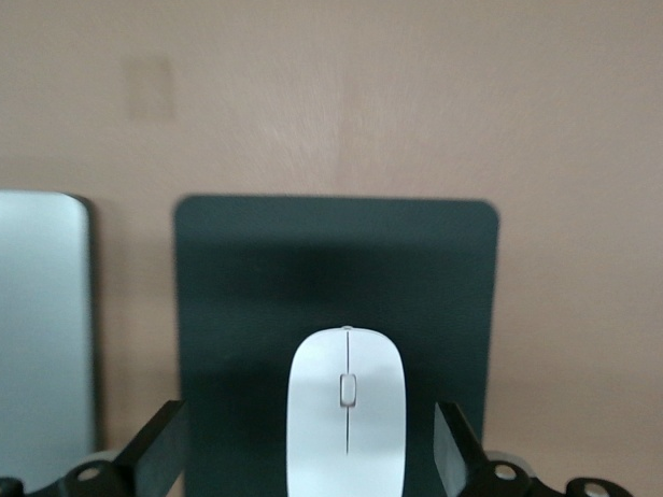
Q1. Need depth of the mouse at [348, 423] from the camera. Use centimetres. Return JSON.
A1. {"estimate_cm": 20.4}

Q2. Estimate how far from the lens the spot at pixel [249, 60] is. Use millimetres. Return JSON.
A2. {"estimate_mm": 197}

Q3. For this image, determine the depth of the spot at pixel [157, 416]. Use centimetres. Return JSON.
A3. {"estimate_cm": 13.6}

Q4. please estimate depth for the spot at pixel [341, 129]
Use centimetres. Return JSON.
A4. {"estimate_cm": 20.2}

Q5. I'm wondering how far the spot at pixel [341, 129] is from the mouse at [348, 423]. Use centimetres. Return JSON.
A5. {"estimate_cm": 14.4}

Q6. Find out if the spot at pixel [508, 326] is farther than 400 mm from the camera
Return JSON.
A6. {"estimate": false}

